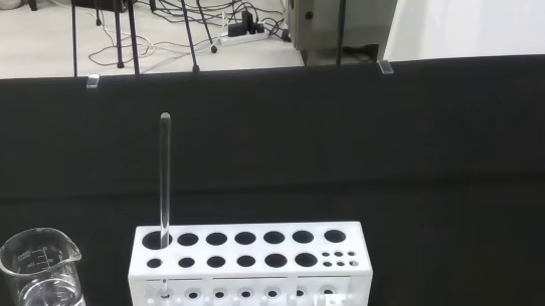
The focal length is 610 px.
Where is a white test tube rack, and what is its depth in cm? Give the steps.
Location: (248, 288)
Endpoints: (131, 293), (370, 288)
Size in pixels = √((370 - 131)² + (293 - 288)²) = 239 px
Real size ≈ 22.7 cm
Depth = focal length × real size / size in pixels = 610 × 22.7 / 239 = 57.9 cm
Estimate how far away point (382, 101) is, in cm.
96.5
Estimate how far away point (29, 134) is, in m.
0.92
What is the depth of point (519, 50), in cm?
130.3
